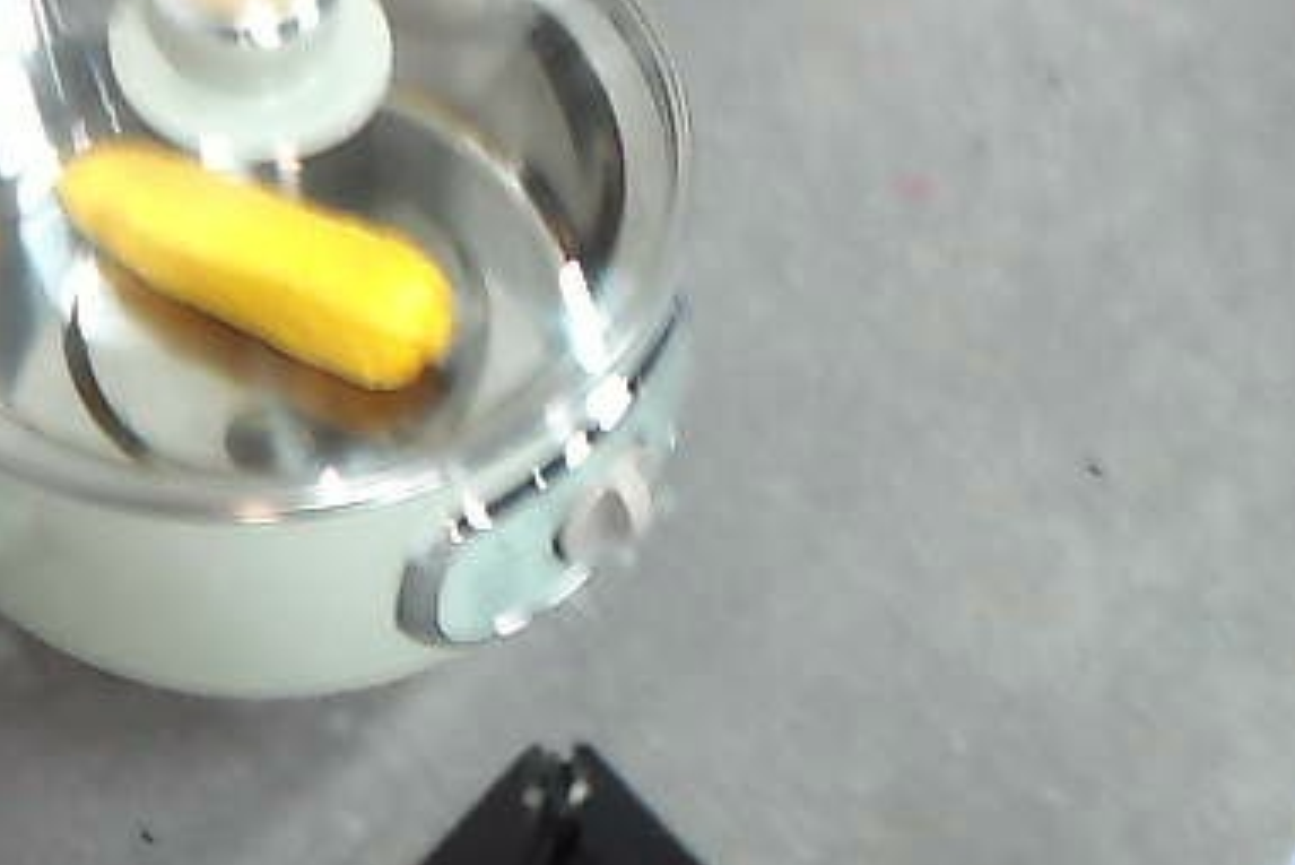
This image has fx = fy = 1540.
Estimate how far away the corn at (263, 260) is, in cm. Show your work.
Actual span ≈ 12.9 cm
Edges: (61, 173), (448, 339)
Apparent span = √((448 - 61)² + (339 - 173)²) = 421 px
Depth = focal length · actual span / apparent span = 1540 · 12.9 / 421 = 47.2 cm
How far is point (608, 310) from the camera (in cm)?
41.0
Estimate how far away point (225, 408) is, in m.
0.485
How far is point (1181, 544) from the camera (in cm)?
53.8
